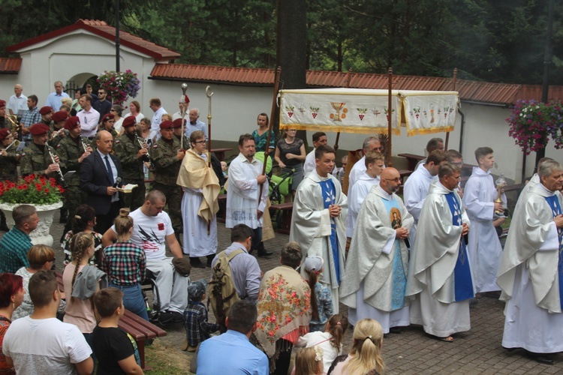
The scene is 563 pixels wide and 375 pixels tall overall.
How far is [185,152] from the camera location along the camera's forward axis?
10.8 meters

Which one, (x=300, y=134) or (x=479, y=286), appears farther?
(x=300, y=134)

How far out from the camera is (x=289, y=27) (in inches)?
661

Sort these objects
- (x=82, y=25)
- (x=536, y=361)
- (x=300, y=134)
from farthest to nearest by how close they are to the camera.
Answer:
1. (x=82, y=25)
2. (x=300, y=134)
3. (x=536, y=361)

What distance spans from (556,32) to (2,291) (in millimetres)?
15065

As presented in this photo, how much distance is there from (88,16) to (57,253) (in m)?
18.9

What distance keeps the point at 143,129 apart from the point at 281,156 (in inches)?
138

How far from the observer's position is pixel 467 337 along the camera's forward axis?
8570mm

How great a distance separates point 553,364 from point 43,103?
1848 centimetres

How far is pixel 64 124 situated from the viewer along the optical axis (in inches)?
489

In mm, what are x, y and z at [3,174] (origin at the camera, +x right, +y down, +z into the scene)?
(-4390, -207, 12453)

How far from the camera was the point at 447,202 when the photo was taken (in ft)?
27.8

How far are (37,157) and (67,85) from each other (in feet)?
41.4

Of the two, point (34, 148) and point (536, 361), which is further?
point (34, 148)

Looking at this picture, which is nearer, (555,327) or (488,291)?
(555,327)

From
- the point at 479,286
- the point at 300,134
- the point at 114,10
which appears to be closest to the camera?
the point at 479,286

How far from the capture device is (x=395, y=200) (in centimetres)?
854

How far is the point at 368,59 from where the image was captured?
25125mm

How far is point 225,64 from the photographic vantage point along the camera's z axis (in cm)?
3161

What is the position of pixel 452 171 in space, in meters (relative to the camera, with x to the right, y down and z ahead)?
(1.82, -0.17, 8.39)

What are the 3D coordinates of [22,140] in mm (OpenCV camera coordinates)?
(-5891, -1066, 17922)

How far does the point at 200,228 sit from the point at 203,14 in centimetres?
1926

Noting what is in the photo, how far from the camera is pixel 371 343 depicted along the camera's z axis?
205 inches
